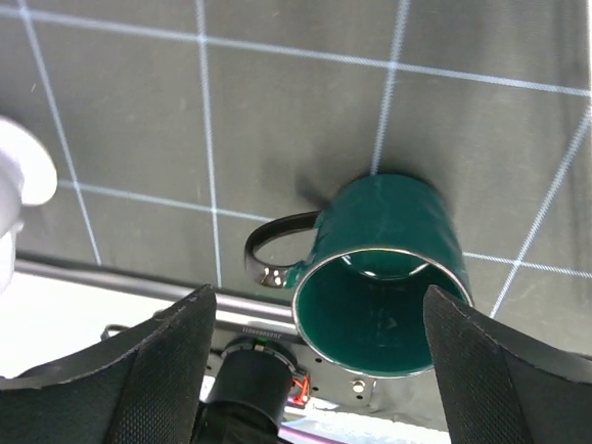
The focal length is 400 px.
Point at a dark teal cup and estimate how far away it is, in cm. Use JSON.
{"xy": [386, 245], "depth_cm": 17.7}
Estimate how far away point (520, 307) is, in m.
0.284
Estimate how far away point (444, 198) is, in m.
0.246
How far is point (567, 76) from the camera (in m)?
0.197
